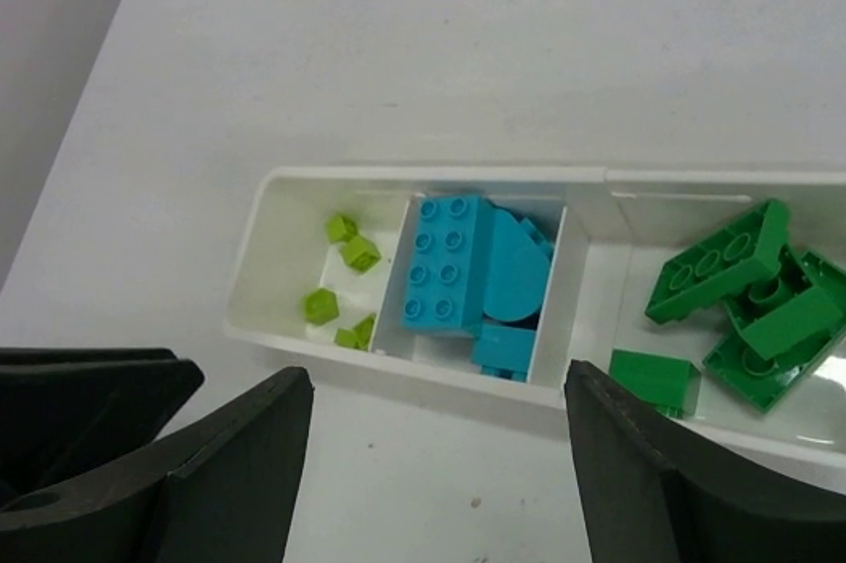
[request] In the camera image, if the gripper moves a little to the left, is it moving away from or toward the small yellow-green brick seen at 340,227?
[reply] Toward.
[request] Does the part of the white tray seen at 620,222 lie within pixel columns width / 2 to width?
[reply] Yes.
